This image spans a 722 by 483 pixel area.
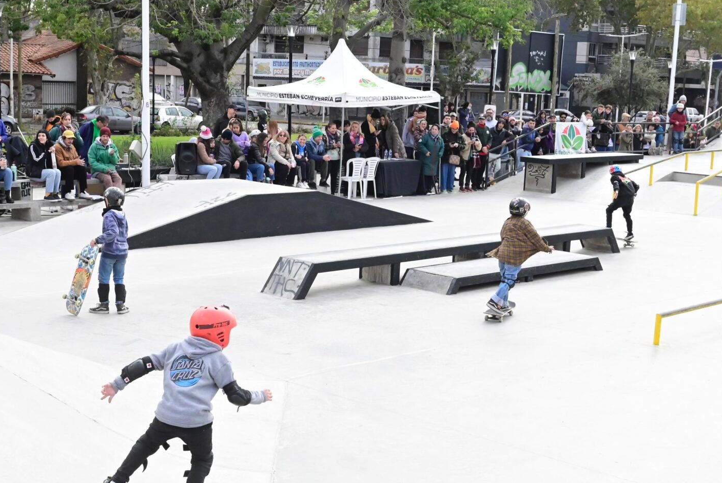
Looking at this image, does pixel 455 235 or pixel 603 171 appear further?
pixel 603 171

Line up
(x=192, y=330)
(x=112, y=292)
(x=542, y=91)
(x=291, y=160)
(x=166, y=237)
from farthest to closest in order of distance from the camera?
(x=542, y=91) → (x=291, y=160) → (x=166, y=237) → (x=112, y=292) → (x=192, y=330)

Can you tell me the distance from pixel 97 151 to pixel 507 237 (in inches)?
351

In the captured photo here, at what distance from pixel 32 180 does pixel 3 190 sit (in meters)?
4.60

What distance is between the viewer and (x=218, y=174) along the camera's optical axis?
64.7ft

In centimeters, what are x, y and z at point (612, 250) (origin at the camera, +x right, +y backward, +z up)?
(413, -1734, -15)

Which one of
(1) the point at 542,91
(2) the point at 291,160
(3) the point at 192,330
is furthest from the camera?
(1) the point at 542,91

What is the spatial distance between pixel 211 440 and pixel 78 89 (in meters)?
61.3

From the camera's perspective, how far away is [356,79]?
23.1 m

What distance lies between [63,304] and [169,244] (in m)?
4.71

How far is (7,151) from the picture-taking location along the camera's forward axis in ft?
63.3

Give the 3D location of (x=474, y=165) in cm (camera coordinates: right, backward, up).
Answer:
(275, -2555, 184)

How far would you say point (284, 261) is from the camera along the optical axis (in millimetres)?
12880

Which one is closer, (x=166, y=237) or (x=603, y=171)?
(x=166, y=237)

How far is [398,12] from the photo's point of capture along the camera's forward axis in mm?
30037

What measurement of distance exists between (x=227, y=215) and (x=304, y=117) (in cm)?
5493

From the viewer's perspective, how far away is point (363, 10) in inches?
1348

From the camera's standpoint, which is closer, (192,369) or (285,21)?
(192,369)

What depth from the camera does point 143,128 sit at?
1899cm

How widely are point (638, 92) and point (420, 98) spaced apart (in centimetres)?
4388

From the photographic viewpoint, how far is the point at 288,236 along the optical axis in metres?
17.6

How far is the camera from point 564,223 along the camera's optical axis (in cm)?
2029

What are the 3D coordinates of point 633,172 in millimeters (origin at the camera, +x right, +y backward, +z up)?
(7017, -27349, 1768)
